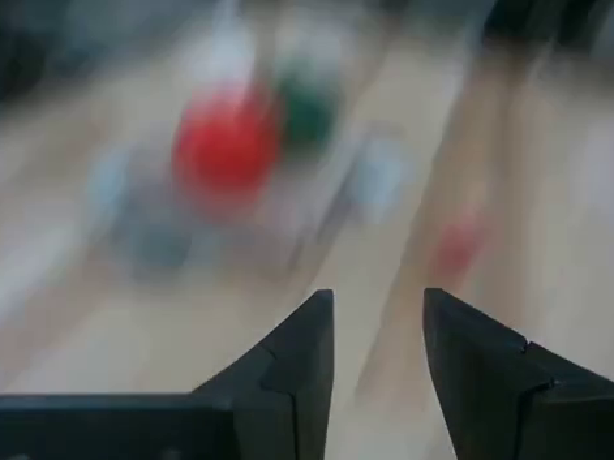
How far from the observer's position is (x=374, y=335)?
21.9 centimetres

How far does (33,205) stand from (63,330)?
0.100m

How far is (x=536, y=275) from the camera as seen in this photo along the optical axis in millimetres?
258

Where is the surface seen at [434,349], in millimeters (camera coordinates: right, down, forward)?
(29, 28, 95)

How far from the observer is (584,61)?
547mm

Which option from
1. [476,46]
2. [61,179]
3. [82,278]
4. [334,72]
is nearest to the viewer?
[82,278]

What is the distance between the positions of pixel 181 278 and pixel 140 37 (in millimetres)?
341

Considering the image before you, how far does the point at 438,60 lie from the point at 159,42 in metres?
0.317

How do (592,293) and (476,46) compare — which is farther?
(476,46)

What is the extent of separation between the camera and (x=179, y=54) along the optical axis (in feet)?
1.444

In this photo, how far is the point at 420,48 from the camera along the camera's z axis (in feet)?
1.706

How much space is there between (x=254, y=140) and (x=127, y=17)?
14.75 inches

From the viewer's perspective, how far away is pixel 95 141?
1.052ft

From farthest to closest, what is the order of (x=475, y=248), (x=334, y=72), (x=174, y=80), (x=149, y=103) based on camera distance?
(x=334, y=72) > (x=174, y=80) > (x=149, y=103) > (x=475, y=248)

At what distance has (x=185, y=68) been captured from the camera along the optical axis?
1.379 ft

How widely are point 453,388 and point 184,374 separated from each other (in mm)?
145

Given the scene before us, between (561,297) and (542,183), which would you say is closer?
(561,297)

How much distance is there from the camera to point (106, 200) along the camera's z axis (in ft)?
0.809

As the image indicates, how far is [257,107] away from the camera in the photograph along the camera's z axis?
235 mm

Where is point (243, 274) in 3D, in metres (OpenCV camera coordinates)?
(-0.035, 0.025, 0.242)

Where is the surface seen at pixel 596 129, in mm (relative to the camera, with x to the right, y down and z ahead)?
(299, -104, 412)

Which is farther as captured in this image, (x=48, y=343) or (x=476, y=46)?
(x=476, y=46)

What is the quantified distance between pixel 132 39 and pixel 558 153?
44.0 cm
